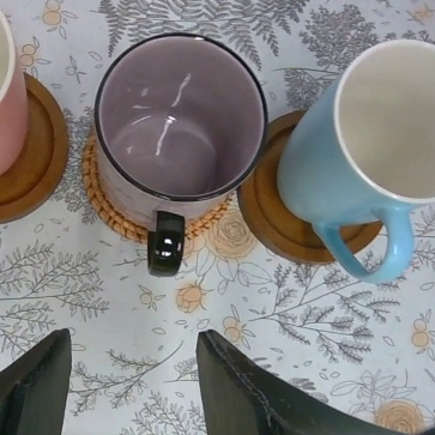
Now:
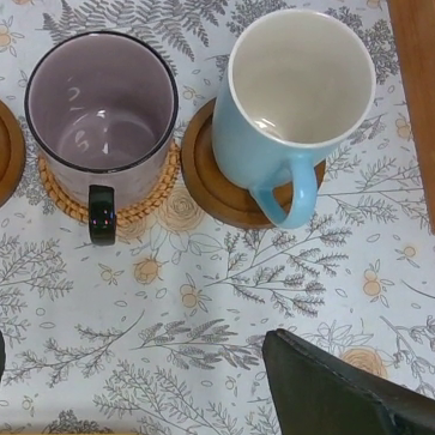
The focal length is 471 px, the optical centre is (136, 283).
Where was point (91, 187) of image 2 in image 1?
[159, 213]
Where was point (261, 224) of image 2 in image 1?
[316, 260]
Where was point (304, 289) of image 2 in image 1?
[352, 333]
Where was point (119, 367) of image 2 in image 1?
[151, 400]
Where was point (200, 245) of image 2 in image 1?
[249, 275]
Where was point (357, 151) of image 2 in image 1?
hidden
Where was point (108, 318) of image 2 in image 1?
[144, 345]
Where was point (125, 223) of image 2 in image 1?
hidden
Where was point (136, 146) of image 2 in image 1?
[191, 160]
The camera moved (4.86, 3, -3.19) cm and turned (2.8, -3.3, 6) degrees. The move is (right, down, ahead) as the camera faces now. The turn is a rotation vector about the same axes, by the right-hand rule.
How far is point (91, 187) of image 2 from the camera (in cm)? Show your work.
Match in image 1: (159, 213)
Lens distortion: small
Corrected for the turn = (159, 213) rotated by (-2.8, 3.3, -6) degrees = (180, 233)
Shift in x = 180 - 91 = 89 px
Pixels from centre = 180 - 136 = 44 px
Depth = (focal length * move right - pixels from centre * move ahead) / shift = (471 * 4.86 - 44 * (-3.19)) / 89 = (2289.06 - (-140.36)) / 89 = 2429.42 / 89 = 27.3 cm
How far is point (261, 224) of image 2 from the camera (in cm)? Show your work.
Match in image 1: (316, 260)
Lens distortion: small
Corrected for the turn = (316, 260) rotated by (-2.8, 3.3, -6) degrees = (345, 262)
Shift in x = 345 - 261 = 84 px
Pixels from centre = 345 - 136 = 209 px
Depth = (focal length * move right - pixels from centre * move ahead) / shift = (471 * 4.86 - 209 * (-3.19)) / 84 = (2289.06 - (-666.71)) / 84 = 2955.77 / 84 = 35.2 cm
